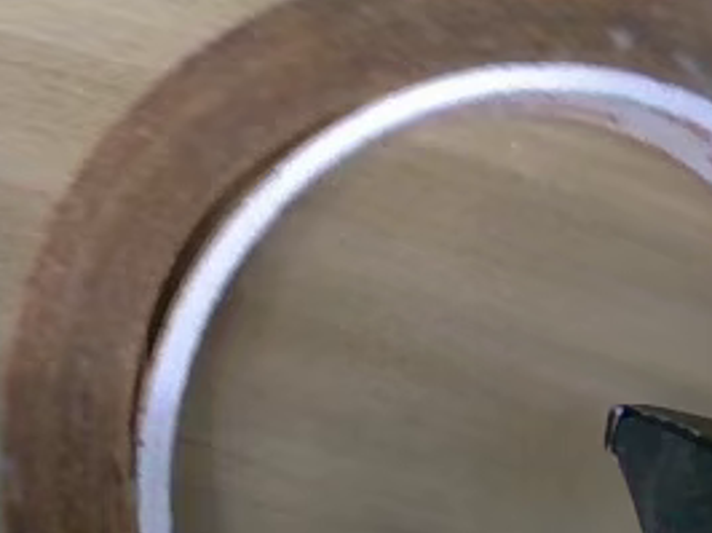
(1) In this photo, does the tan tape at [493, 499] lie less than 50 millimeters from the point the shot was taken from?
Solution: No.
(2) Can you estimate how far pixel [108, 349] is from the tan tape at [493, 499] (mm)? Leave out the unit.
Solution: 42
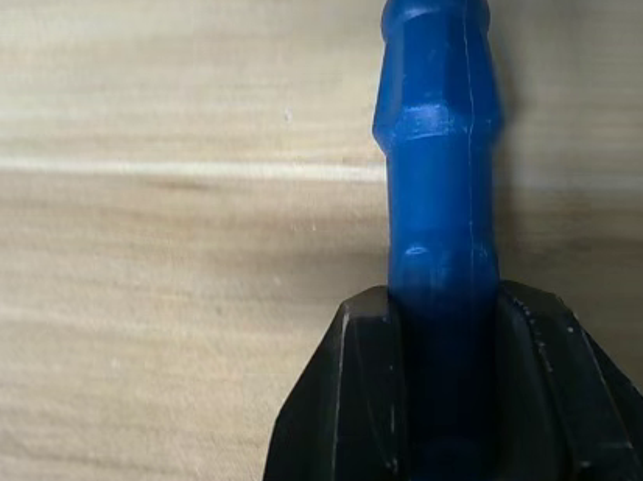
(3) In this photo, does the blue-handled screwdriver at [438, 203] lie less than 200 millimeters from the point the shot was taken from?
Solution: Yes.
(4) Can you estimate how far pixel [126, 290] is from pixel [267, 161] (mm)? Leave out the unit.
Solution: 38
